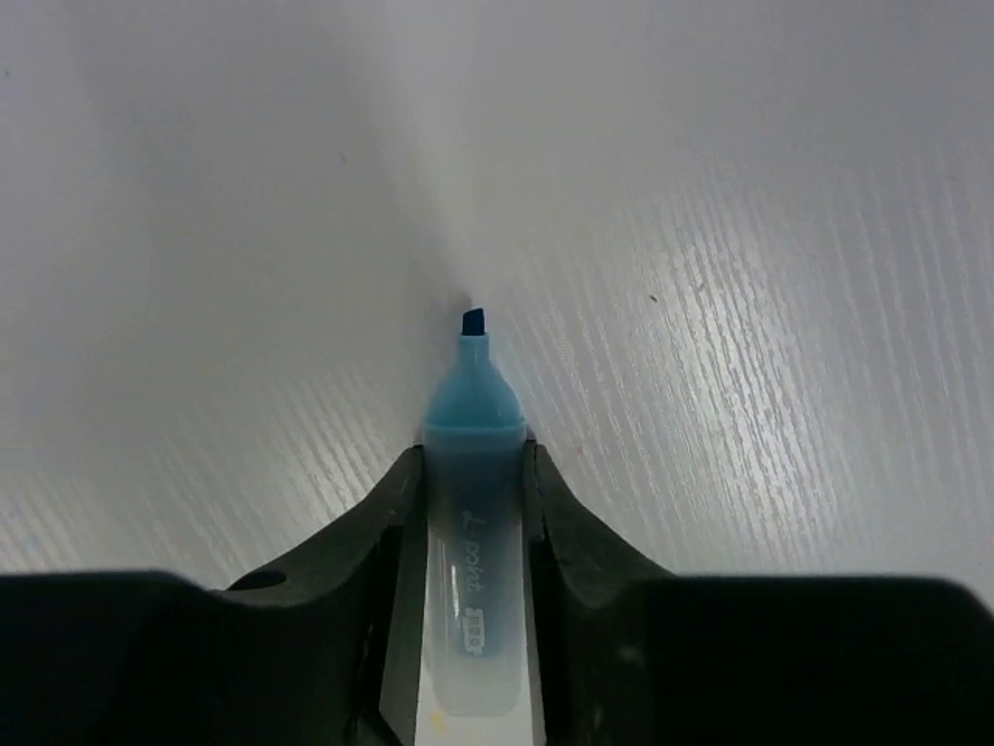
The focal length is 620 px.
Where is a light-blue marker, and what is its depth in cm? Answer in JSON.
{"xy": [474, 423], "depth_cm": 13.6}
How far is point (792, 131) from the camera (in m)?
0.131
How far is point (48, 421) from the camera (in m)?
0.151
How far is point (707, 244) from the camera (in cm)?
13.7
